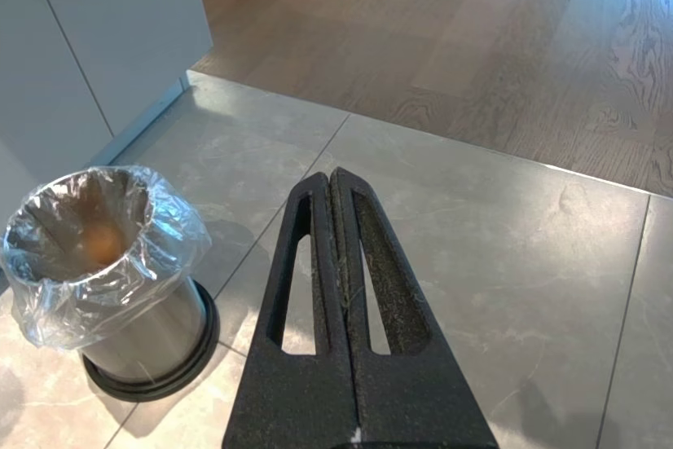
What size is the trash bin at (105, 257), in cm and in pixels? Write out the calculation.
Physical size ~ 35.0 cm
Endpoints: (79, 172), (149, 399)
Size in the image = sqrt((149 - 79)**2 + (399 - 172)**2) = 238 px
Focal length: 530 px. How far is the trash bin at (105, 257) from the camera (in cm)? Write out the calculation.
Depth = focal length * physical size / size in the image = 530 * 35.0 / 238 = 77.9 cm
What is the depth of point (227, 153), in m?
1.110
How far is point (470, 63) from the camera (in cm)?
121.1
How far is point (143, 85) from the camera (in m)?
1.052
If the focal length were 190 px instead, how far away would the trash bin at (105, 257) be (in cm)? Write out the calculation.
Depth = focal length * physical size / size in the image = 190 * 35.0 / 238 = 27.9 cm
